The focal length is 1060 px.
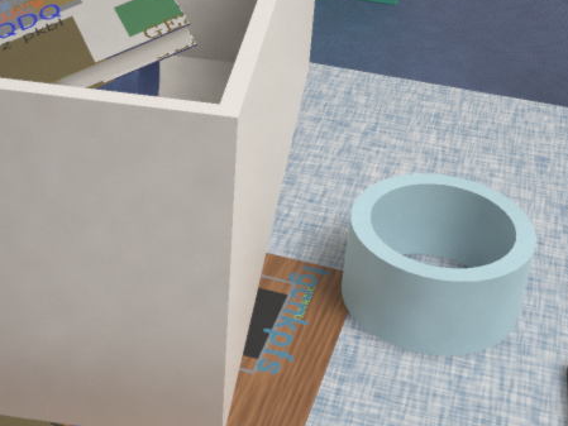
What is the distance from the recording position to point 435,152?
708 mm

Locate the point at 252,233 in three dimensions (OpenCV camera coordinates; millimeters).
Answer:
(-15, 10, 500)

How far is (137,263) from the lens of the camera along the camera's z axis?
0.427 m

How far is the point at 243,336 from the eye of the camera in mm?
523

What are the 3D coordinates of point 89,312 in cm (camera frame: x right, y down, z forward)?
(-8.1, 4.2, 44.5)

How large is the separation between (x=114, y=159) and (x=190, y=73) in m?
0.376

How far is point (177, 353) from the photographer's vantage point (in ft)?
1.481

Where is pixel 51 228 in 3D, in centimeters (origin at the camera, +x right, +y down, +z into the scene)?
(-9.2, 0.6, 42.2)

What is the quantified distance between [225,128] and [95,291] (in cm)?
9.9

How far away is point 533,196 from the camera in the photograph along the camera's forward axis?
672 millimetres

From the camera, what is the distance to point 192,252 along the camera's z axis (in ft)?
1.378

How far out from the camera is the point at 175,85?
752mm

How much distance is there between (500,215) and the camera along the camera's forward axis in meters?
0.570

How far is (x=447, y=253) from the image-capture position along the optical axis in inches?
23.91

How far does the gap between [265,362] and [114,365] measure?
0.305ft
